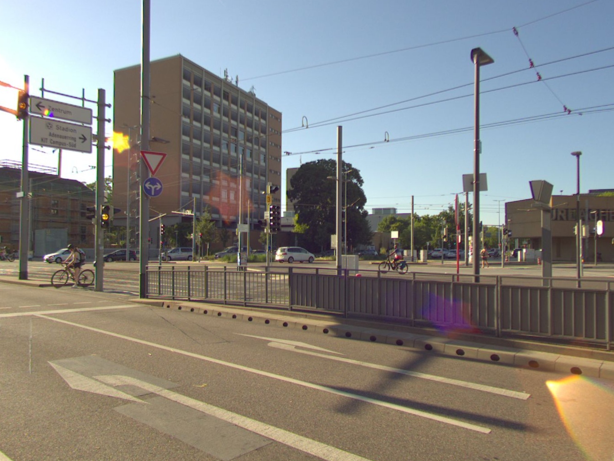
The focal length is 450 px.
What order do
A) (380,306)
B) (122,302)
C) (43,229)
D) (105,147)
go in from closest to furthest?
(380,306), (122,302), (105,147), (43,229)

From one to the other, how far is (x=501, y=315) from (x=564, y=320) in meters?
0.84

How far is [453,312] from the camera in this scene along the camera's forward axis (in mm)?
7783

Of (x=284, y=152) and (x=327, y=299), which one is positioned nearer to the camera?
(x=327, y=299)

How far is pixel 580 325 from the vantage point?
6684 millimetres

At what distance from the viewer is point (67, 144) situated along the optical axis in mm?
14630

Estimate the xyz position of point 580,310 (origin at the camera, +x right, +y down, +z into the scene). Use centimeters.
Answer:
(388, 111, 672)

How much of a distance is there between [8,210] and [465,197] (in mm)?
66434

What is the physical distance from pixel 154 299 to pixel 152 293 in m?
2.56

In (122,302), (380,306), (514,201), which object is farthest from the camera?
(514,201)

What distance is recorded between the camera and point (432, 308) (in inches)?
315

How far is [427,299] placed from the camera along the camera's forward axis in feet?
26.6

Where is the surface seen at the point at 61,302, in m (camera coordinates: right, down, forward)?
(-6.73, 1.92, 12.05)

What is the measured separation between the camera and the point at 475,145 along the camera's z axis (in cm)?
773

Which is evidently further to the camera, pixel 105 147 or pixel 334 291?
pixel 105 147

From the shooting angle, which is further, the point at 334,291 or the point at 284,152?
the point at 284,152

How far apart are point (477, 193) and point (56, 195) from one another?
3198 inches

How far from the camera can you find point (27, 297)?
13003 mm

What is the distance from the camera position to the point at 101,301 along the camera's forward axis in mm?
12665

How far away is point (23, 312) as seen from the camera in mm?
9852

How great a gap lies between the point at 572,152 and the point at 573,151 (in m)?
0.07

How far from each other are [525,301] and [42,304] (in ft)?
36.6

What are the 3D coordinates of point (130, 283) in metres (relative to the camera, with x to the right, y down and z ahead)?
(-8.02, 2.36, 20.12)
